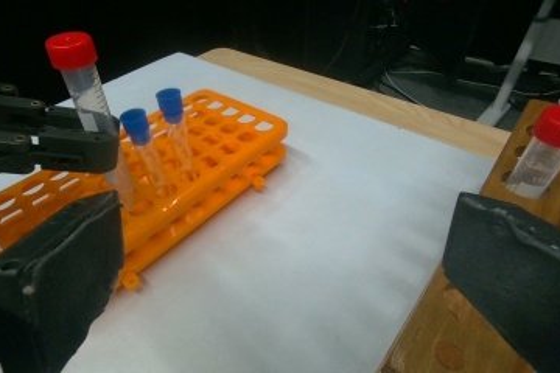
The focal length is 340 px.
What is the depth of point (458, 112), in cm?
151.6
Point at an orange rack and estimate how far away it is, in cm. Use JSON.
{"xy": [238, 134], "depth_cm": 30.4}
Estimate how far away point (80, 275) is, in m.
0.07
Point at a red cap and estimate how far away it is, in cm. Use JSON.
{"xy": [69, 45], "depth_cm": 15.6}
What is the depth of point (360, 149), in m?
0.35
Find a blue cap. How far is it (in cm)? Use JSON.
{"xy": [133, 117], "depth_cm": 20.9}
